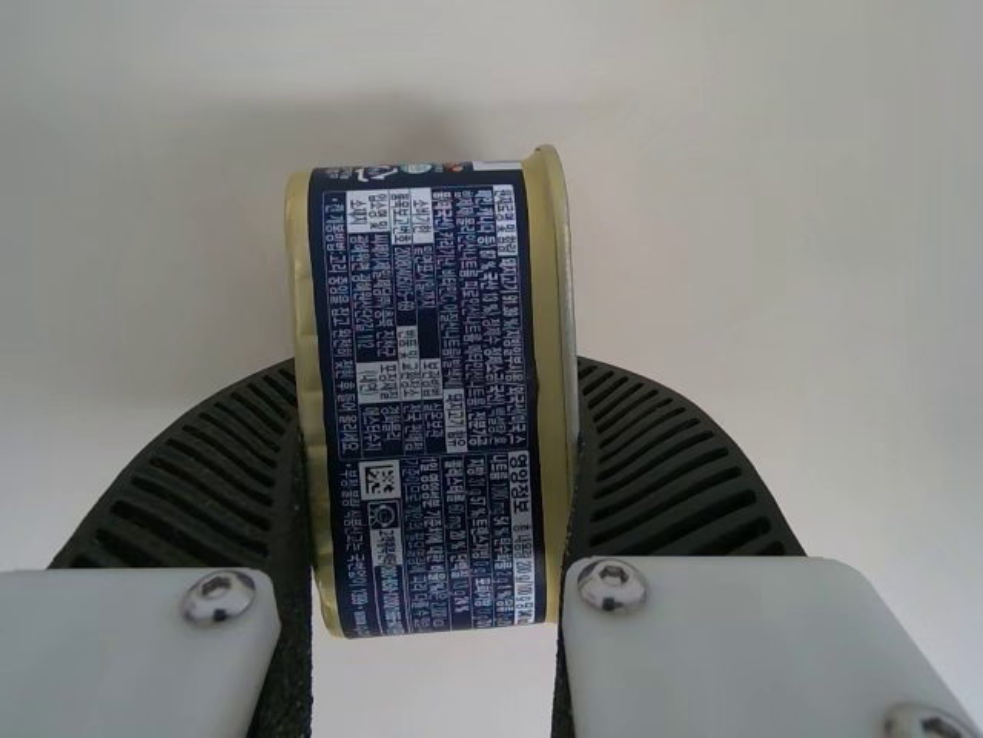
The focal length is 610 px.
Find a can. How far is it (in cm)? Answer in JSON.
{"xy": [432, 280], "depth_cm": 9.6}
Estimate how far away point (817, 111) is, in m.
0.183
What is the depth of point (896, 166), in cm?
18.9
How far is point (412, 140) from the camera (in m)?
0.167
